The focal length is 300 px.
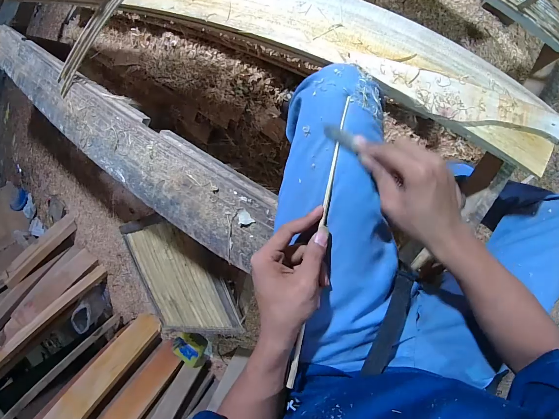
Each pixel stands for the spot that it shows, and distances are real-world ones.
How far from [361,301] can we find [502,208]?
0.386 metres

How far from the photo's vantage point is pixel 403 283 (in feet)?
1.203

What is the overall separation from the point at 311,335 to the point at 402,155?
0.760 ft

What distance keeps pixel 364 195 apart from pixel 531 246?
12.96 inches

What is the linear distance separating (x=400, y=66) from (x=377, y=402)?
419 mm

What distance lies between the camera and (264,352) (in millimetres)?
305

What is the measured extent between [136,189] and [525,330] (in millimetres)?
673

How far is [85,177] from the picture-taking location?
1.356m

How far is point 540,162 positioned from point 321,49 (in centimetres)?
38.5

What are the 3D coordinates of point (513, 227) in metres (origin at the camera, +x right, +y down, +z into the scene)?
(0.430, 0.038, 0.435)

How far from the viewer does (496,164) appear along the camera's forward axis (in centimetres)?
43.3

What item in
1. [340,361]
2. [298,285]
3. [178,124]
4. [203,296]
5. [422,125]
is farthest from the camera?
[178,124]

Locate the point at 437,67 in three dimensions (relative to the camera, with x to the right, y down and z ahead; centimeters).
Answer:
(22.0, -20.5, 35.1)

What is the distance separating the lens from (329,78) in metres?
0.338

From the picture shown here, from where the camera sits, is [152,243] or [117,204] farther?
[117,204]

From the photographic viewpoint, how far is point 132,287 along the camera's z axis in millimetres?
1319

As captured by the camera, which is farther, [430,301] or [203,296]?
[203,296]

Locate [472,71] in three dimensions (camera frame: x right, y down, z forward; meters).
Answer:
(0.274, -0.204, 0.337)

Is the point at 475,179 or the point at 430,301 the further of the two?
the point at 475,179

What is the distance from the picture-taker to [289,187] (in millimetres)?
364

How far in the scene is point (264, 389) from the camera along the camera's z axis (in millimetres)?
310

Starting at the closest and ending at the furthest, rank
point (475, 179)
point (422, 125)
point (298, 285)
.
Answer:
point (298, 285)
point (475, 179)
point (422, 125)

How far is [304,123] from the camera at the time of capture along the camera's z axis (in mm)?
354
